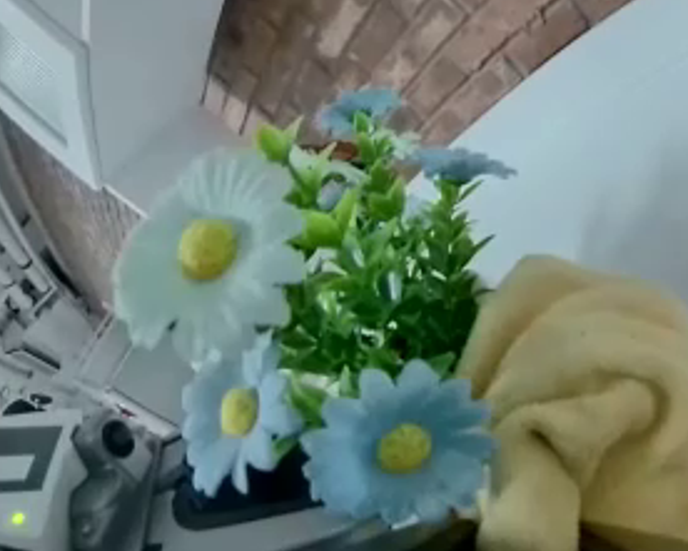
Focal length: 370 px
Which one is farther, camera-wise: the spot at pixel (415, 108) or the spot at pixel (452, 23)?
spot at pixel (415, 108)
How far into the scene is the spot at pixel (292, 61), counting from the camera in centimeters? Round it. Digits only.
70
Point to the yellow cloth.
(621, 412)
